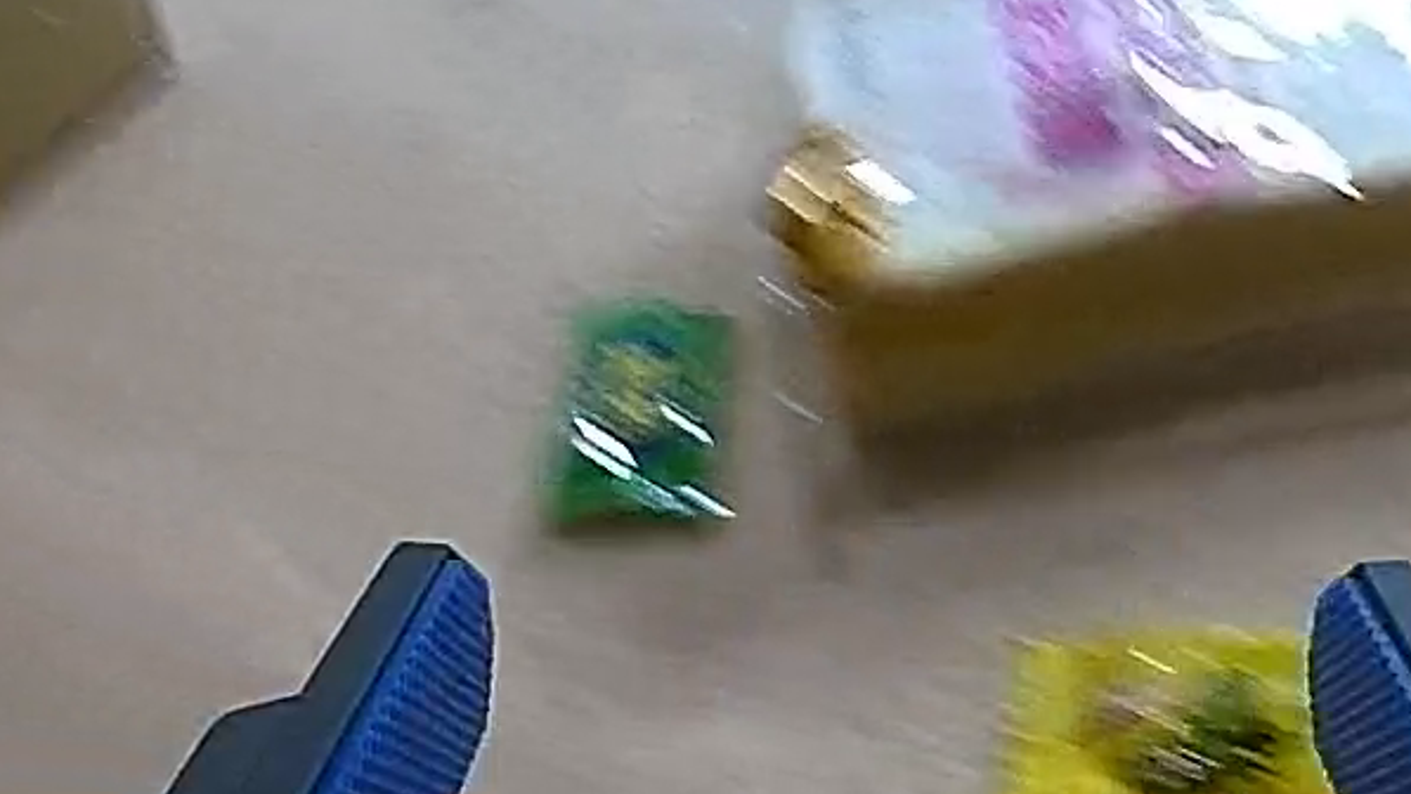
Which side of the green packet at x=636, y=440 is the yellow snack packet at x=1161, y=738 on in the image, left or right? -> right
Would a 40 mm gap between the fingers be wide enough for the green packet at x=636, y=440? -> yes
If the robot picked up the yellow snack packet at x=1161, y=738 and carried it over to the green packet at x=636, y=440, would it move up or down in the image? -> up
